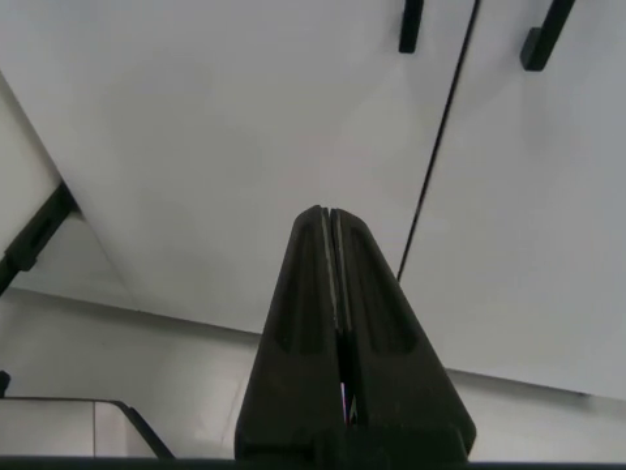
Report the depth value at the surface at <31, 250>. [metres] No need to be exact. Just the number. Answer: 0.43
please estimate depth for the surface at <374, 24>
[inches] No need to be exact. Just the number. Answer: 10
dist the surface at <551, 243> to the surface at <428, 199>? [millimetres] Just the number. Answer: 128
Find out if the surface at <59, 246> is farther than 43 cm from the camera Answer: yes
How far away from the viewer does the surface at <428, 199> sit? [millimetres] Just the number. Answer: 380
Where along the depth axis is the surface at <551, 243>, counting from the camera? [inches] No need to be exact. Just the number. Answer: 16
